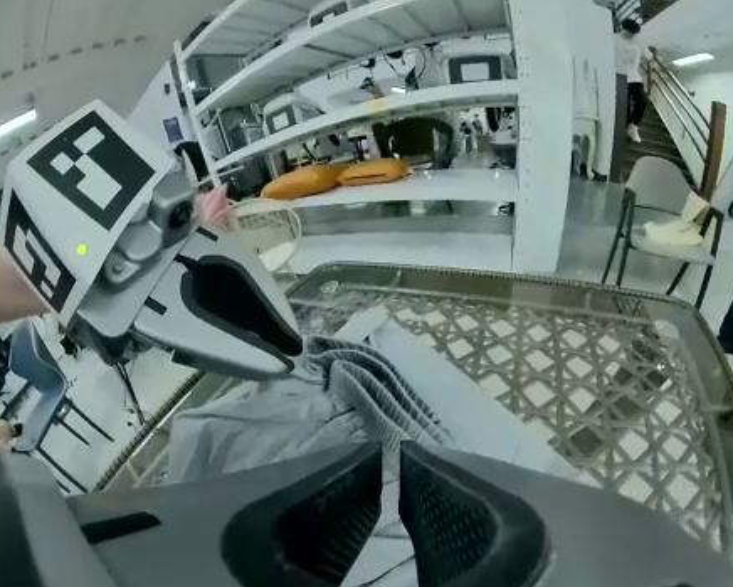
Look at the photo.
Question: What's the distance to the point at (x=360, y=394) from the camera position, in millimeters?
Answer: Approx. 195 mm

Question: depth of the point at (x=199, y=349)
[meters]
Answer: Approx. 0.131 m

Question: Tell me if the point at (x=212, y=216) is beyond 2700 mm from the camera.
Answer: Nope

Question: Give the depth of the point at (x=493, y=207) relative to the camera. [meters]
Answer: Approx. 1.643 m

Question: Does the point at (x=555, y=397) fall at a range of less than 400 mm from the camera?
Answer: Yep

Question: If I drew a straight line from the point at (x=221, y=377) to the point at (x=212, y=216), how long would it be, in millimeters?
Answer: Approx. 1719 mm

